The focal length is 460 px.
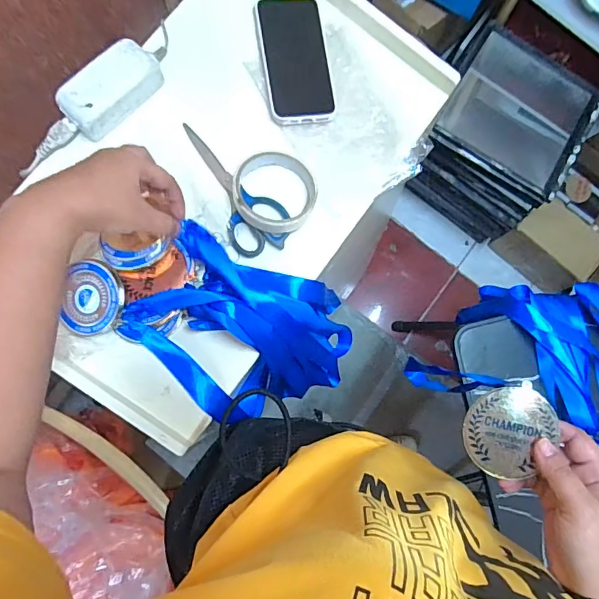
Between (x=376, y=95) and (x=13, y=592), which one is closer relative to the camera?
(x=13, y=592)

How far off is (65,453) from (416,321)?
0.95 meters

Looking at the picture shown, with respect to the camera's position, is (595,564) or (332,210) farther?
(332,210)

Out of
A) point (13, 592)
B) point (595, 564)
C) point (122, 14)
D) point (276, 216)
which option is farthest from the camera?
point (122, 14)

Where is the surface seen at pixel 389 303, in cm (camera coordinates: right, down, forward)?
(27.2, 1.7, 135.8)

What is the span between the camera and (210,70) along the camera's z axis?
0.57 m

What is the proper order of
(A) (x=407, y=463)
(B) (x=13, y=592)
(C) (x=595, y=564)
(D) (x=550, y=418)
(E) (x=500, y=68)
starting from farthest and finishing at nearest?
(E) (x=500, y=68)
(A) (x=407, y=463)
(D) (x=550, y=418)
(C) (x=595, y=564)
(B) (x=13, y=592)

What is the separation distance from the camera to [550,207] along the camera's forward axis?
1.30 meters

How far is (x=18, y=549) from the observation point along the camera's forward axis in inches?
9.34

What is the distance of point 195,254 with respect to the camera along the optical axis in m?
0.51

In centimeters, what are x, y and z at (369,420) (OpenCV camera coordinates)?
(20.4, 34.9, 128.0)

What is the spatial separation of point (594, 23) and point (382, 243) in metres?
0.72

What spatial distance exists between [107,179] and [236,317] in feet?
0.55

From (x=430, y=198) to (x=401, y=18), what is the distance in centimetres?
42.7

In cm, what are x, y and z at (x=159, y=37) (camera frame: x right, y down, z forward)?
(-14.9, -28.5, 57.0)

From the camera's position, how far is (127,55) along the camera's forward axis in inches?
20.80

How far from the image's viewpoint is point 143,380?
1.632 ft

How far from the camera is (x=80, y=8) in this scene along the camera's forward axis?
704 millimetres

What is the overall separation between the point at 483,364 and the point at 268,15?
0.51 metres

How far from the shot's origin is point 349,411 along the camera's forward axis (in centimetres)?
126.5

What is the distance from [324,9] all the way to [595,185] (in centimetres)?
106.2

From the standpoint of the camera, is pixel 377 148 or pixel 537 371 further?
pixel 537 371

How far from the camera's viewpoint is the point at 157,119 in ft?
1.81
